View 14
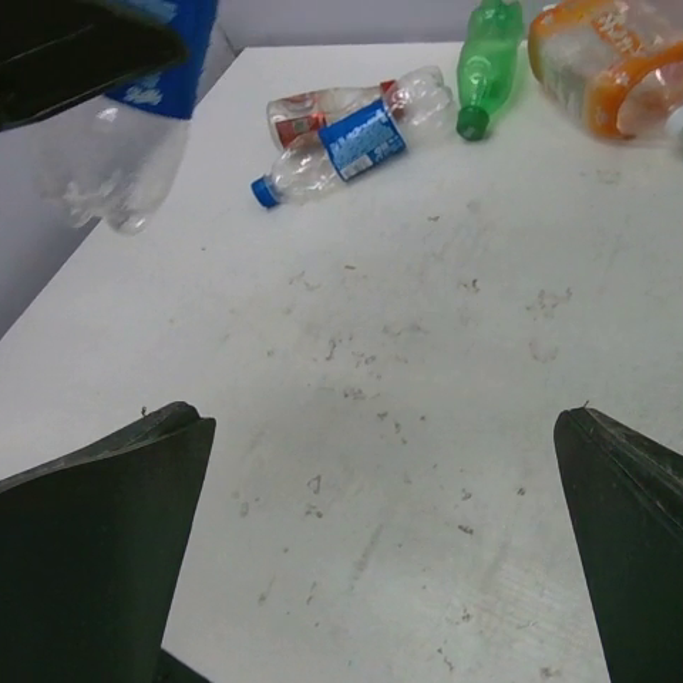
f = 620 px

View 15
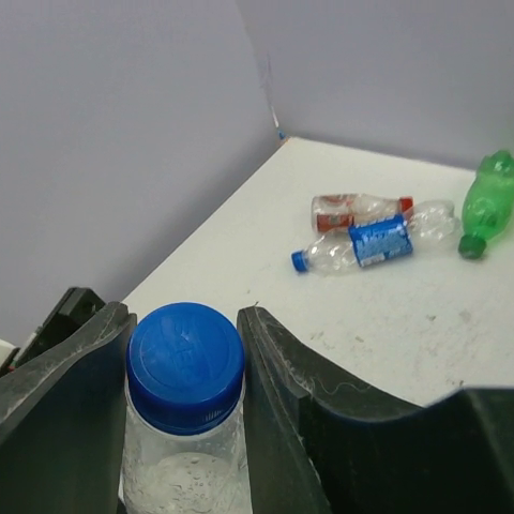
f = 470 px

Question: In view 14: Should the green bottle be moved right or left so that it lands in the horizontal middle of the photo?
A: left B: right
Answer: A

